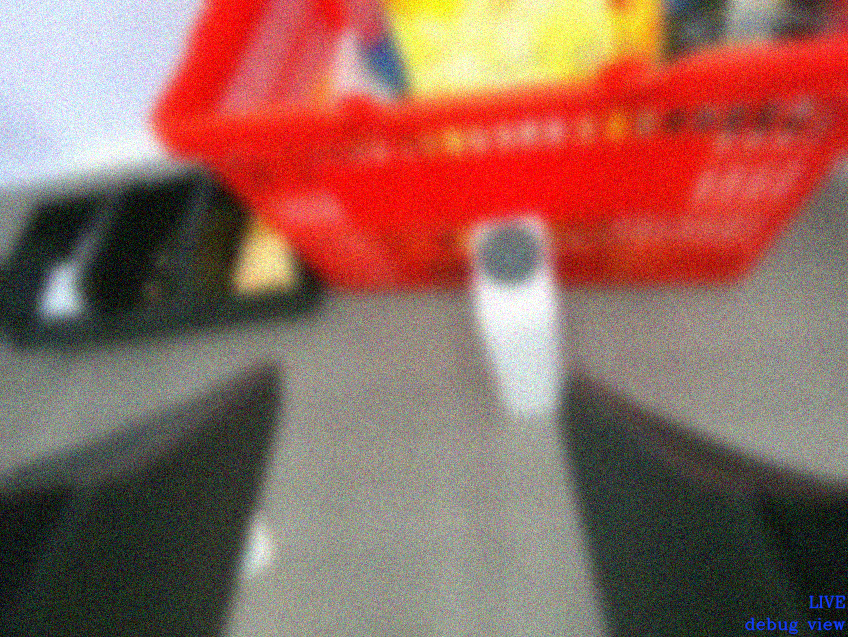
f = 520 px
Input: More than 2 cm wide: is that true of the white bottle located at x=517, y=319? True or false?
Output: true
